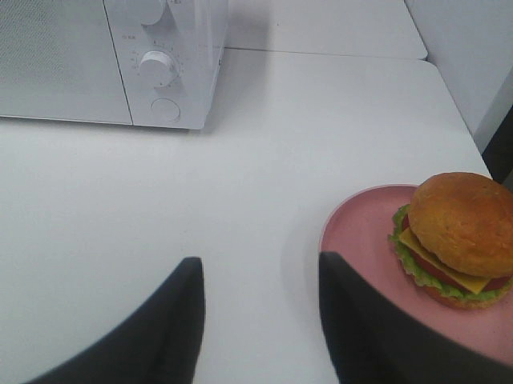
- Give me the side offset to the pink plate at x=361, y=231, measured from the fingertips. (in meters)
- Roughly 0.117 meters right.
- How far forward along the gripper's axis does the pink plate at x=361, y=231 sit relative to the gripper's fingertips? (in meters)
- 0.279 meters along the approach axis.
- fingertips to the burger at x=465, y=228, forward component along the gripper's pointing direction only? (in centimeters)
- The burger at x=465, y=228 is 18.7 centimeters ahead.
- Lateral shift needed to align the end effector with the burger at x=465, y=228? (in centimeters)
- Roughly 17.3 centimeters right for the burger at x=465, y=228.
